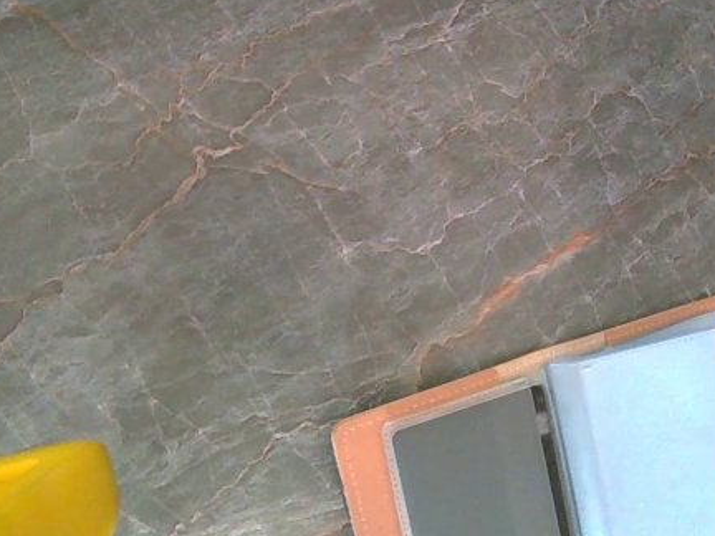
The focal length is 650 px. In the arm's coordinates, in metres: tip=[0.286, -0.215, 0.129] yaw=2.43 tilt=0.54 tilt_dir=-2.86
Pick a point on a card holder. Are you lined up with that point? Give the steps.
Card holder: pixel (363, 513)
Going straight down, the gripper lands at: (305, 343)
Gap right in the image ≈ 0.016 m
Gap up in the image ≈ -0.054 m
Image right, in the arm's axes = (cos(yaw), sin(yaw)) = (cos(2.43), sin(2.43)) = (-0.757, 0.653)
Image up, in the arm's axes = (-sin(yaw), cos(yaw)) = (-0.653, -0.757)
Move = gap right * image right + gap up * image up = 0.016 * (-0.757, 0.653) + (-0.054) * (-0.653, -0.757) = (0.023, 0.051) m
New position = tip + move = (0.286, -0.215) + (0.023, 0.051) = (0.309, -0.164) m
Length of the move = sqrt(0.023^2 + 0.051^2) = 0.056 m
Lined up (within 0.02 m)? 0.056 >= 0.02, so no
